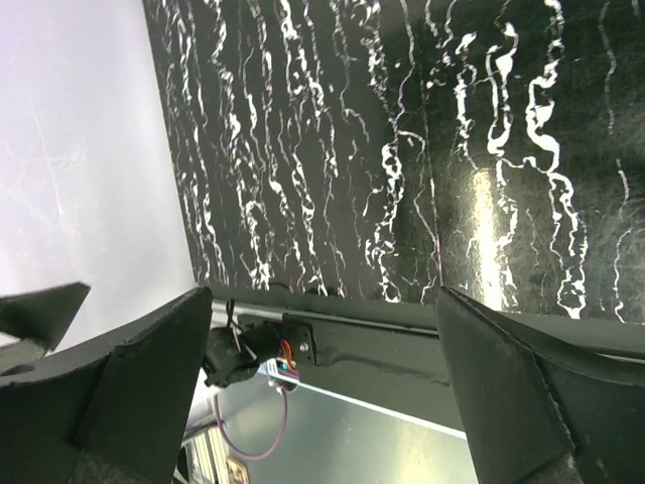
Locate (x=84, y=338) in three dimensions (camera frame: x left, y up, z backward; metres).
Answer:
(0.468, -0.178, -0.755)

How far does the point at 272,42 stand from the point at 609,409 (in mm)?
625

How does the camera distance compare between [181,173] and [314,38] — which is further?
[181,173]

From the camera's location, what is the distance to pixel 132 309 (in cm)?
82.2

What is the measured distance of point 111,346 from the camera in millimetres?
91

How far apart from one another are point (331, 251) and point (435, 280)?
16.7cm

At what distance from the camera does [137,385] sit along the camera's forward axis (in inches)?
3.66

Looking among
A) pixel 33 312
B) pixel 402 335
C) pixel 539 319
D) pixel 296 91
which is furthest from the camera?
pixel 296 91

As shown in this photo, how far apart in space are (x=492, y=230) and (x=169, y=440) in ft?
1.271

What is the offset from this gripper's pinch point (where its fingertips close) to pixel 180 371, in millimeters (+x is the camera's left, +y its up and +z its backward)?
(43, -19, 30)

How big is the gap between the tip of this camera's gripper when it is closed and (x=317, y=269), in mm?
460

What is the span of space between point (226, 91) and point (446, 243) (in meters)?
0.459

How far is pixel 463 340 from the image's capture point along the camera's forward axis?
0.123 m

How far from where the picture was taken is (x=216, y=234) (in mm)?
777

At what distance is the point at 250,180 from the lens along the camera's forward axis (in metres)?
0.675

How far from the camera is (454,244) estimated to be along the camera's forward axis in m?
0.453

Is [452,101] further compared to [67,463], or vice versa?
[452,101]

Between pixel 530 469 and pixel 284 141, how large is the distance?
56.9 cm

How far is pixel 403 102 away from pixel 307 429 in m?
0.563

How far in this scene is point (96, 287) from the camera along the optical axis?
0.770 m

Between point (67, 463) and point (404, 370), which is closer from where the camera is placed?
point (67, 463)

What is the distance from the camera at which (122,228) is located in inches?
31.73

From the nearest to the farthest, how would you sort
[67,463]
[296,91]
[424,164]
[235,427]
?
[67,463]
[424,164]
[296,91]
[235,427]

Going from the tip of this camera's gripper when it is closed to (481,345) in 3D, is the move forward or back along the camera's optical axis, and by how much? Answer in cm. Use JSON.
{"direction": "back", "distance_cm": 4.0}

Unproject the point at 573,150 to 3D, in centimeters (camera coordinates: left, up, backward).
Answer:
(-22.6, 8.7, -35.7)

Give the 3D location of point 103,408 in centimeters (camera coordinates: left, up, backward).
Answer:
(4.5, -3.3, -7.9)

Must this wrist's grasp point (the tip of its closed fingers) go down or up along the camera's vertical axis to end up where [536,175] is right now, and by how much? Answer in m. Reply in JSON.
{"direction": "up", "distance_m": 0.088}
